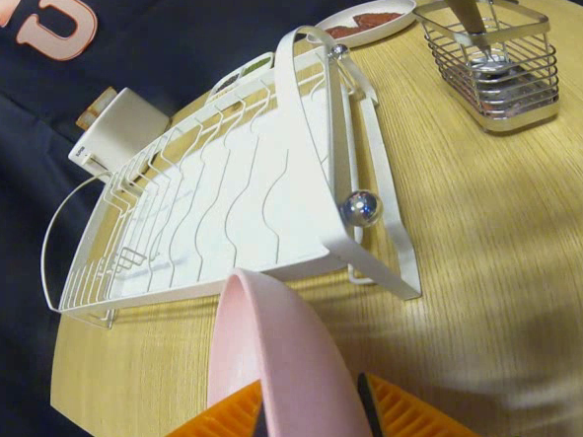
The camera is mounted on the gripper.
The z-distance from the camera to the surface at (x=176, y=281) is 317 millimeters.
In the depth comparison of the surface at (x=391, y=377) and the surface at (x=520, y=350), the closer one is the surface at (x=520, y=350).
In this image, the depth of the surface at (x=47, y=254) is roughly 785 millimeters.
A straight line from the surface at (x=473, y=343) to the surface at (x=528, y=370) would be 36 millimeters long.
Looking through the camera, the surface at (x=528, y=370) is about 110 millimeters away.
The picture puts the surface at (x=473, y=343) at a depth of 137 millimeters.
